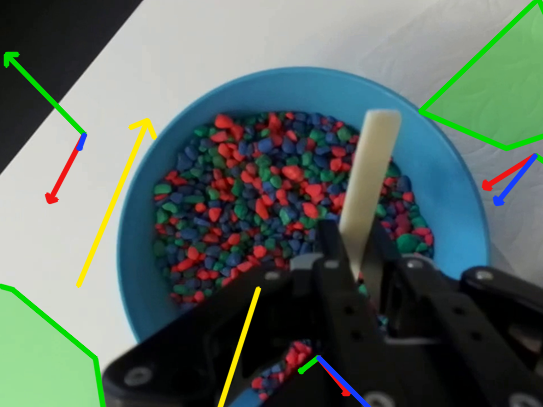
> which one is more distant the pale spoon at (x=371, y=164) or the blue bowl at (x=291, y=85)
The blue bowl.
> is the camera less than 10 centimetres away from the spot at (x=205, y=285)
No.
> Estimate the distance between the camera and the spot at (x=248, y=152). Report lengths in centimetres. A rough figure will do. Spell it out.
Twenty-two centimetres.
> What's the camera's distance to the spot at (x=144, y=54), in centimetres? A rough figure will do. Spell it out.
Thirty centimetres.
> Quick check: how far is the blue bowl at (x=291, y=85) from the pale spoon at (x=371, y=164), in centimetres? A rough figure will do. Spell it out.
Eight centimetres.
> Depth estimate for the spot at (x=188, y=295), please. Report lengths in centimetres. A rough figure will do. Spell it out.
Twenty-three centimetres.
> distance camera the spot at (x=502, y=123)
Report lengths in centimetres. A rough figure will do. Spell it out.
Twenty-four centimetres.
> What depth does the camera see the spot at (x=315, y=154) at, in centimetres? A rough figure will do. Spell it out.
Twenty-two centimetres.
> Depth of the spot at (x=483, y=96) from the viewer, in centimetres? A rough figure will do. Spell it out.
Twenty-four centimetres.
